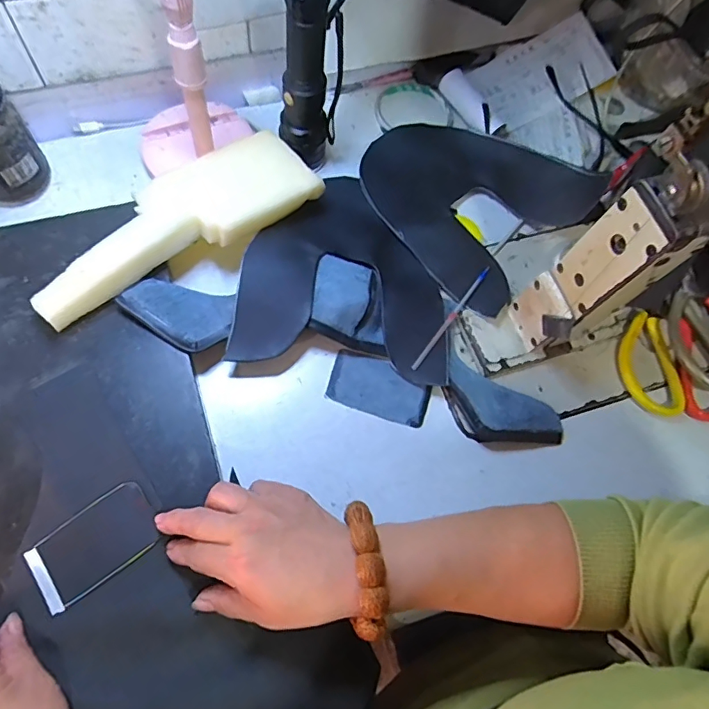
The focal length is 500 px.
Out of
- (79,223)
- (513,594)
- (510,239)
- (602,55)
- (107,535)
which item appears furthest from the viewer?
(602,55)

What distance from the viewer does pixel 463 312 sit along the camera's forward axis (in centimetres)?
46.2

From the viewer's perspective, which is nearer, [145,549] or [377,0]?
[145,549]

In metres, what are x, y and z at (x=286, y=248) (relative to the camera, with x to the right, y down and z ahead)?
(-0.060, -0.093, 0.439)

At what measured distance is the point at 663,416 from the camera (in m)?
0.45

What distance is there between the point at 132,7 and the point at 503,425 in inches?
19.14

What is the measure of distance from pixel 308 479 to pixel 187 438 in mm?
101

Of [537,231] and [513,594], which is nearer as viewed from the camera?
[513,594]

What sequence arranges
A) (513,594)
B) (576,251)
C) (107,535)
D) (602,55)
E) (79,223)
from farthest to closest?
(602,55)
(79,223)
(576,251)
(107,535)
(513,594)

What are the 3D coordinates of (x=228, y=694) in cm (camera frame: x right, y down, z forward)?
(-8.0, 21.4, 30.8)

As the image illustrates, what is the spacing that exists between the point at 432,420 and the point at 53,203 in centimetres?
40.9

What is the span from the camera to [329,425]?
41.9cm

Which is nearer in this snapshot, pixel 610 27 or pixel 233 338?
pixel 233 338

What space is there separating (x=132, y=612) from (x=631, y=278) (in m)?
0.39

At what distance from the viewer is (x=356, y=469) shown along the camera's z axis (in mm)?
408

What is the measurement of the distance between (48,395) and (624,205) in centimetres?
42.8

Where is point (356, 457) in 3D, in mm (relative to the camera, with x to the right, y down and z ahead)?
(0, 84, 412)

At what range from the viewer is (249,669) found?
1.035 ft

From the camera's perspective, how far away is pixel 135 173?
0.49 meters

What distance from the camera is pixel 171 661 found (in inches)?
12.18

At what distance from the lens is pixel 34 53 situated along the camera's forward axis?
43.7 centimetres

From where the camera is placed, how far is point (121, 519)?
34.8 cm

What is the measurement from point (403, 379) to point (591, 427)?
0.541ft
